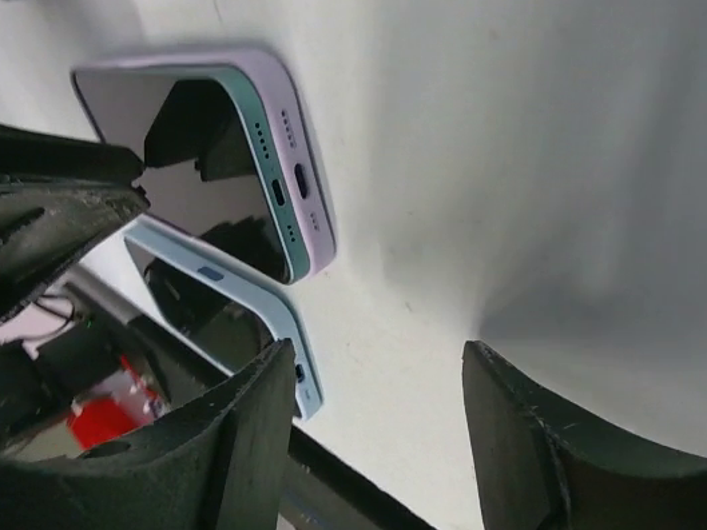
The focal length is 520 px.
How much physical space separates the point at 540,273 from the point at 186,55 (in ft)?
0.46

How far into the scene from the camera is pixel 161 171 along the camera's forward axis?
0.22 meters

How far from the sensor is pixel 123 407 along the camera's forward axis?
75.3 cm

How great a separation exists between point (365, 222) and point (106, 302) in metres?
0.41

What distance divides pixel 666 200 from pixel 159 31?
6.97 inches

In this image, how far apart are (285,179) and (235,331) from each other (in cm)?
11.9

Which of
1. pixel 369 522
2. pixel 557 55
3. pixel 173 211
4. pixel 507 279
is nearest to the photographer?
pixel 557 55

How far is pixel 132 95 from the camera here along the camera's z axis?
0.660 feet

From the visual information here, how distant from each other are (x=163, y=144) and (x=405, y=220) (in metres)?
0.11

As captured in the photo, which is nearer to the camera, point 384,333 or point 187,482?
point 187,482

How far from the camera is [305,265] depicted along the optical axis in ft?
0.58

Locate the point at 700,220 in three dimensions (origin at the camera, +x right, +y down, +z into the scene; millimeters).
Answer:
(62, -8, 90)

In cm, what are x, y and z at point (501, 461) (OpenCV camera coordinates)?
(2.7, 3.6, 9.2)

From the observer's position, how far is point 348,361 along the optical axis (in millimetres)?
217

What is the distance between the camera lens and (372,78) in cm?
13.1

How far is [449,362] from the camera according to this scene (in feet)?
0.55

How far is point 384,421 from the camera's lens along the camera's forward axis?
222 mm

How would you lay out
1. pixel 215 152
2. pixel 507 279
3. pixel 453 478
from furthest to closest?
pixel 453 478 → pixel 215 152 → pixel 507 279

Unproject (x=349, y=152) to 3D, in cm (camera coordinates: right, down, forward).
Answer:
(-0.1, -3.2, 15.2)

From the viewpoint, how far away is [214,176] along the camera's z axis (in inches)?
7.32

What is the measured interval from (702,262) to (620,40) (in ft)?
0.14

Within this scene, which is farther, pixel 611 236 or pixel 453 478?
pixel 453 478
